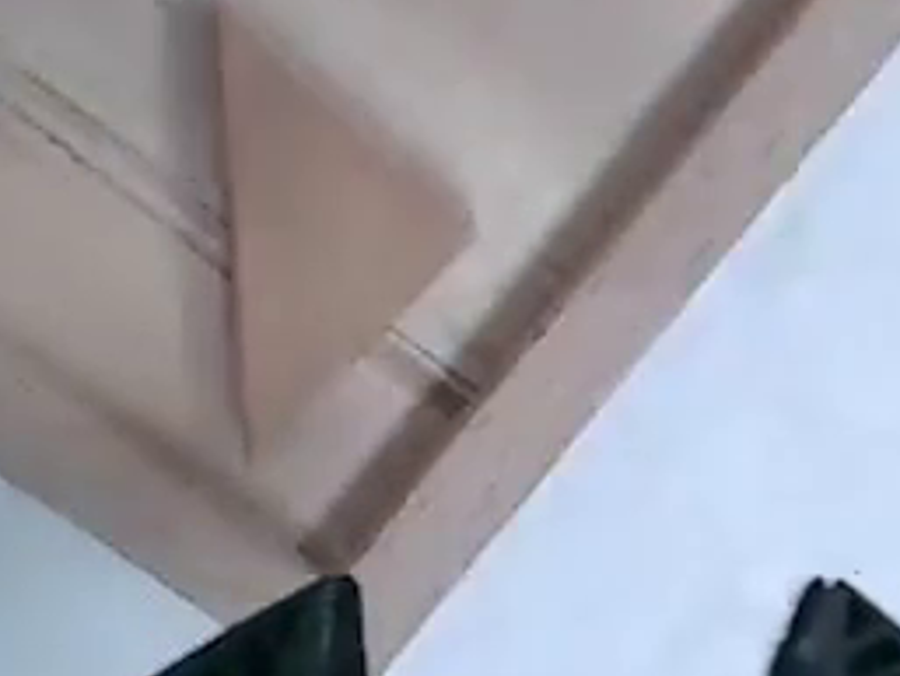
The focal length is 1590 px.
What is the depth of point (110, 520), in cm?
18.4
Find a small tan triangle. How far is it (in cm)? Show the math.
Position in the image: (348, 229)
Endpoints: (231, 231), (472, 217)
Apparent span = sqrt((472 - 231)^2 + (231 - 217)^2) = 241 px
Real span: about 2.7 cm
Distance = focal length * real span / apparent span = 1590 * 2.7 / 241 = 17.8 cm
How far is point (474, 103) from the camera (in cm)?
17.1
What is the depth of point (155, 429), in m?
0.18
